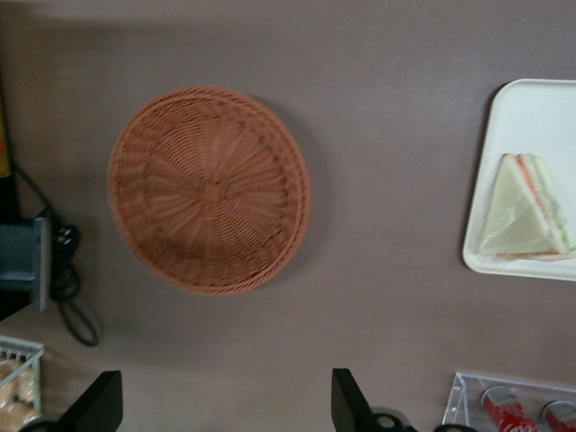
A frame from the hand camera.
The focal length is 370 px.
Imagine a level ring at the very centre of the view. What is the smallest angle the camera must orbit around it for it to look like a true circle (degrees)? ~14°
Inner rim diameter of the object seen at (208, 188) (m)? ~0.274 meters
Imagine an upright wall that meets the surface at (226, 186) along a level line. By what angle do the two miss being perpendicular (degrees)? ~2°
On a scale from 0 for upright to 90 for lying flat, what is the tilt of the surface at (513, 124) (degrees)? ~88°
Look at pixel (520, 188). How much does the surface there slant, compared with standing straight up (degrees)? ~87°
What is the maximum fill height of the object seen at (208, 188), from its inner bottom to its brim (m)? ~0.040 meters
